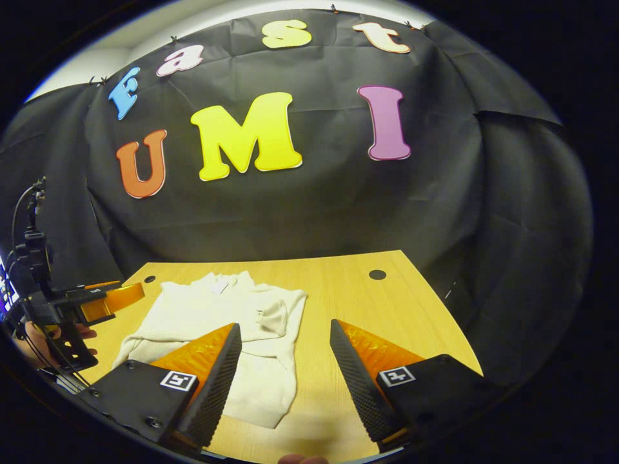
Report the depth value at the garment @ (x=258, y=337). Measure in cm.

About 38.8 cm from the camera.

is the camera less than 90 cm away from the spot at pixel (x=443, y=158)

yes

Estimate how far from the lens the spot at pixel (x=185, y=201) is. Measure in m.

That's 0.682 m.

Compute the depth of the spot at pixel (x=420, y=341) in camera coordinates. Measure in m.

I'd say 0.342 m.

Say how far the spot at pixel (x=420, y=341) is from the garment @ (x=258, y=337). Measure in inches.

My estimate is 14.2 in.

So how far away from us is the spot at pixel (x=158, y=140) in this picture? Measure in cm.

Looks like 57.6 cm.

